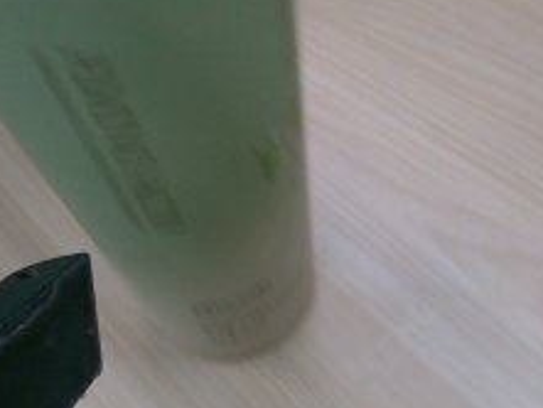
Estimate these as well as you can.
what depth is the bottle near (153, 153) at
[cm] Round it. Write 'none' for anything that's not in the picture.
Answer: 13 cm
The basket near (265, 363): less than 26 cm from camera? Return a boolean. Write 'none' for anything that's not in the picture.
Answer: none
